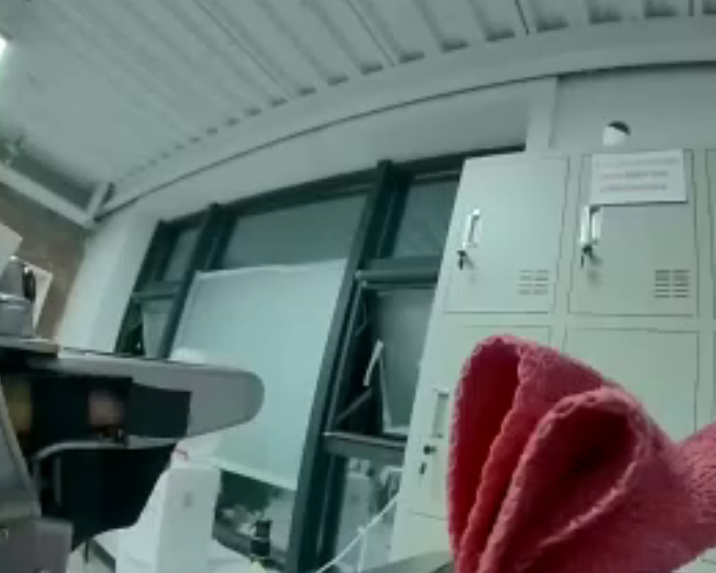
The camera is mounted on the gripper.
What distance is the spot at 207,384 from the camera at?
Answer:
Around 19.2 cm.
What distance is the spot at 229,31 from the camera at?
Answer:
Around 227.4 cm.
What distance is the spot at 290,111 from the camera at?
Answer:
Around 269.6 cm.
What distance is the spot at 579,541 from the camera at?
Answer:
Around 6.1 cm.
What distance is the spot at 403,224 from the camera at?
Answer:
Around 240.3 cm.
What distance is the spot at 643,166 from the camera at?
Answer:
Around 78.4 cm.
